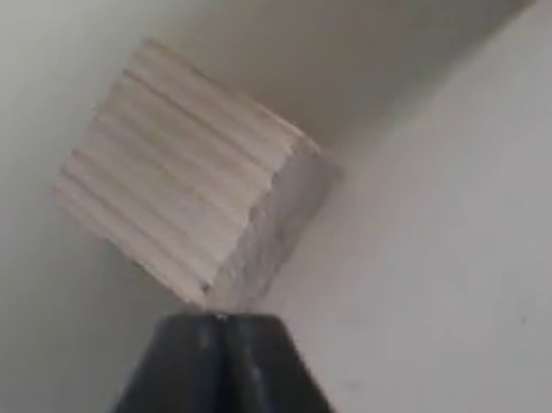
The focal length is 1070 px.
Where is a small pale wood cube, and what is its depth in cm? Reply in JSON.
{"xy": [187, 174], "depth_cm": 26.1}
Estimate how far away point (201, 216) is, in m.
0.26
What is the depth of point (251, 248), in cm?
26.6
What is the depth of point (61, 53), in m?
0.34
